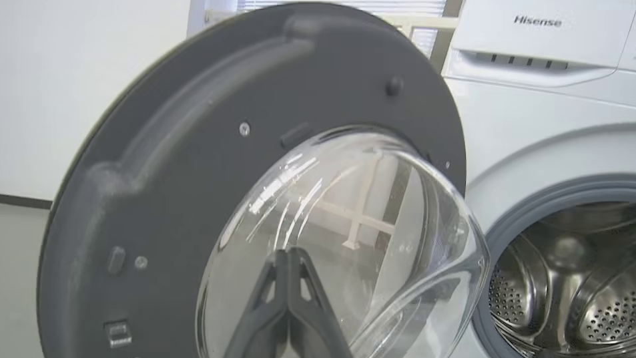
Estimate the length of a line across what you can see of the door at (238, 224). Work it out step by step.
Actual span ≈ 29.1 cm
Endpoints: (43, 246), (462, 199)
Apparent span = sqrt((462 - 43)^2 + (246 - 199)^2) = 422 px
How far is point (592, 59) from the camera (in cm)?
38.1
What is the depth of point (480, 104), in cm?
44.6
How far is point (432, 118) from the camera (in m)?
0.30
